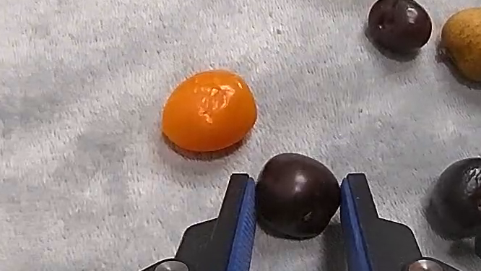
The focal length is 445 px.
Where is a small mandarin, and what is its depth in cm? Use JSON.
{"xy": [208, 110], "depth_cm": 12.3}
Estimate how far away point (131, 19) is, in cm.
14.8
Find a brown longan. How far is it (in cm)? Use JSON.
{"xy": [477, 43], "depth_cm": 15.5}
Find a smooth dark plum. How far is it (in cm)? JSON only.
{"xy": [297, 199], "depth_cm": 11.2}
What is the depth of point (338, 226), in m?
0.125
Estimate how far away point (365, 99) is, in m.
0.152
